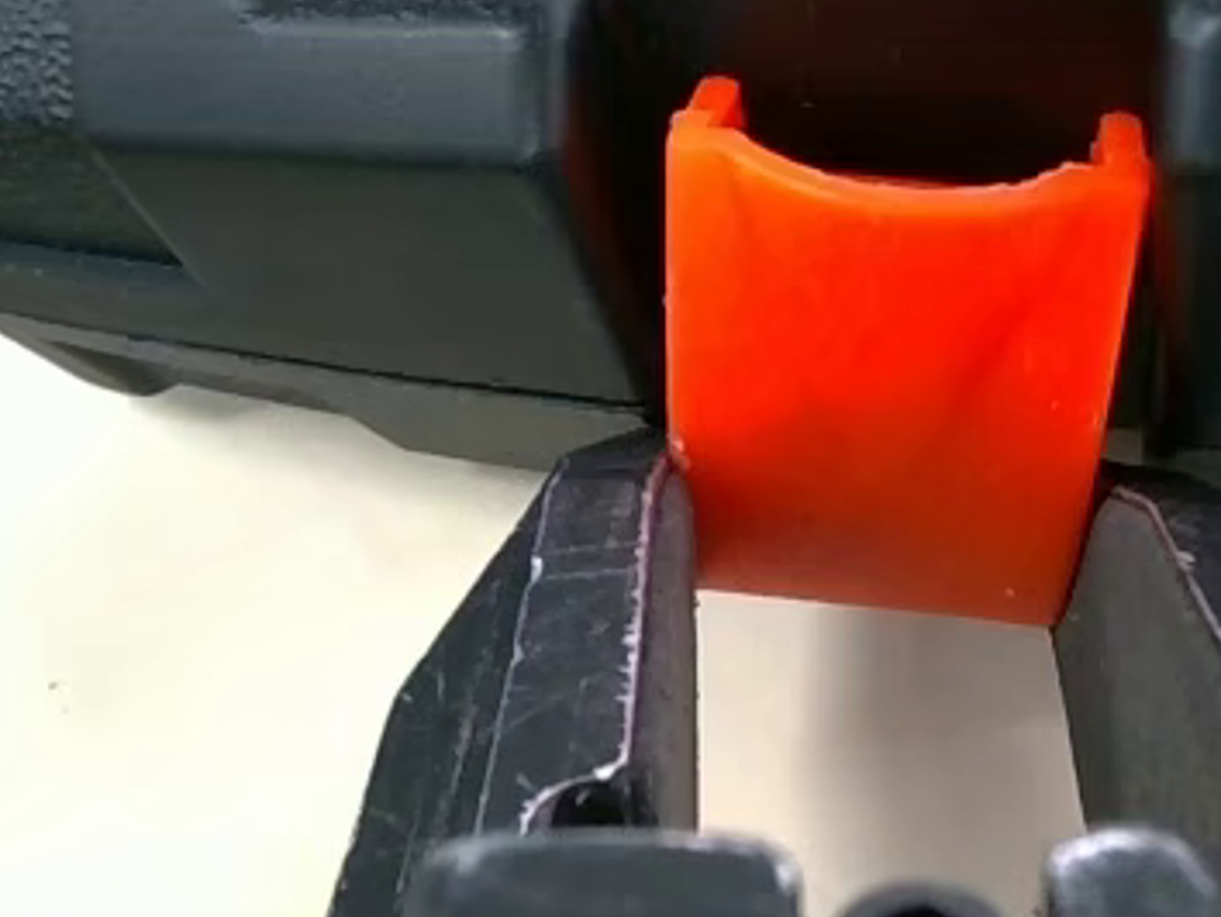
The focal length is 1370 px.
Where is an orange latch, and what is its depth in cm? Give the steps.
Pixel: (895, 349)
Edge pixels: (669, 333), (1112, 372)
Size in the image = sqrt((1112 - 669)**2 + (372 - 333)**2) = 445 px
Real size ~ 2.8 cm
Distance = focal length * real size / size in the image = 1370 * 2.8 / 445 = 8.6 cm
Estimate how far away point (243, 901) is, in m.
0.126
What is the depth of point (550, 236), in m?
0.085
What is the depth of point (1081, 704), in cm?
9.1
